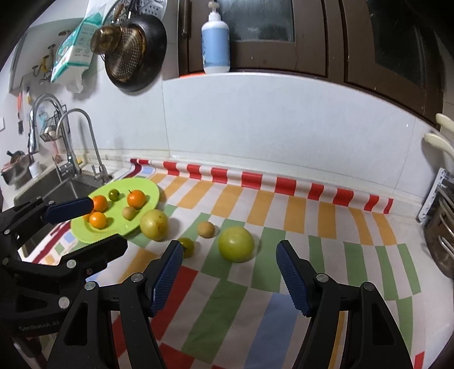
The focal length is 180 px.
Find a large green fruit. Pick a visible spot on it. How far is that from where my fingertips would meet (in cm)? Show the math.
Where the fingertips would meet: pixel (230, 243), depth: about 12.9 cm
Large green fruit: pixel (236, 244), depth: about 21.8 cm
Forward = object depth - fingertip depth = 21.8 - 12.9 = 8.9 cm
Right of the fingertips: about 0.7 cm
Down from the fingertips: about 2.6 cm
Distance = sqrt(forward^2 + right^2 + down^2) = sqrt(8.9^2 + 0.7^2 + 2.6^2) = 9.3 cm
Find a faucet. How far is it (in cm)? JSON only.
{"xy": [93, 138], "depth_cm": 38.0}
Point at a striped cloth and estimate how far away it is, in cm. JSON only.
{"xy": [255, 215], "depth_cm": 31.8}
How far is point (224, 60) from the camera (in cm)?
28.9
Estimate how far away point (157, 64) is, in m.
0.297
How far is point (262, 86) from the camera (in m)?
0.286
